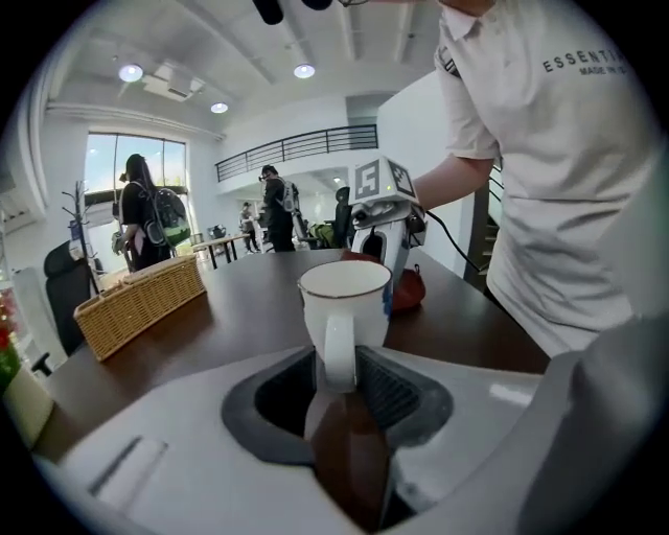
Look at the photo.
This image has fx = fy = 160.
camera range to the spot at pixel (348, 381) ... 9.4 centimeters
the spot at pixel (238, 331) vs the spot at pixel (354, 308) depth delta ... 9.0 centimeters
farther object (the spot at pixel (359, 208) | the spot at pixel (347, 322)) ... the spot at pixel (359, 208)
depth of the spot at pixel (356, 273) ... 15.1 centimeters
measured depth of the spot at pixel (335, 389) ... 9.5 centimeters
the spot at pixel (348, 381)–the spot at pixel (356, 273) distance ... 9.4 centimeters
